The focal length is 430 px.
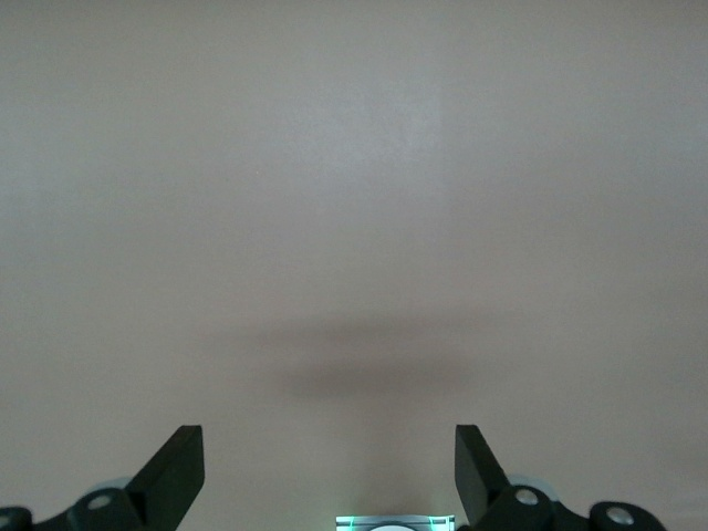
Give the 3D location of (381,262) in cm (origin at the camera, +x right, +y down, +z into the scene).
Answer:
(3.5, -1.1, 64.1)

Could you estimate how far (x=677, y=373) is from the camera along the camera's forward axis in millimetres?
654

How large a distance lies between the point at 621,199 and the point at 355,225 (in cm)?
38.8

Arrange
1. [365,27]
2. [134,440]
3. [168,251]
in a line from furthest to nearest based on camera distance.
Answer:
[134,440], [168,251], [365,27]

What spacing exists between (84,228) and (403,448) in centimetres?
60.2

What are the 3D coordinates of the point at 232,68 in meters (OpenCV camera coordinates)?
(-0.177, -0.288, 0.606)

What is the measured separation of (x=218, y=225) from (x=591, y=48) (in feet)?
1.922

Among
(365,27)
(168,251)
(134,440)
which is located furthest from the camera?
(134,440)

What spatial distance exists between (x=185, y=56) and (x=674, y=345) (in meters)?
0.841

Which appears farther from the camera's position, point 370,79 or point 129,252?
point 129,252

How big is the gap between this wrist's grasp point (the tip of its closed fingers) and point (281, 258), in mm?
498

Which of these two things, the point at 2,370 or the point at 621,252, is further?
the point at 2,370

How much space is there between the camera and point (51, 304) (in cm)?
66.6

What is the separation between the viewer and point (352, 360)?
665mm

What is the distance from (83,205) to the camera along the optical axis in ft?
2.102

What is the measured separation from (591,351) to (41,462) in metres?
0.906

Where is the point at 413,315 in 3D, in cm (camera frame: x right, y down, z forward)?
(8.5, 6.9, 65.2)

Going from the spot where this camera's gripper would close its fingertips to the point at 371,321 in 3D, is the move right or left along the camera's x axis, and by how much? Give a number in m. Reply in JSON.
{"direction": "right", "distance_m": 0.031}

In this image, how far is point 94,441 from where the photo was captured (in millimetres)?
698

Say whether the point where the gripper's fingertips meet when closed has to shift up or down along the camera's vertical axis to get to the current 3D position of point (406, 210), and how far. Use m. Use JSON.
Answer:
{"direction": "up", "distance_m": 0.149}

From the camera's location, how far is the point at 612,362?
0.654 meters

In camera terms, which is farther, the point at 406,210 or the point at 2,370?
the point at 2,370

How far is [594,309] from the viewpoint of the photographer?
25.31 inches

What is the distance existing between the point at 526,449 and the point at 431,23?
655 mm

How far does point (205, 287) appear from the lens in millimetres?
655

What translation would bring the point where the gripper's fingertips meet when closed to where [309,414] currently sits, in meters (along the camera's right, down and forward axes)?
(-0.066, 0.167, 0.517)

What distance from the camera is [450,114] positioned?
23.91 inches
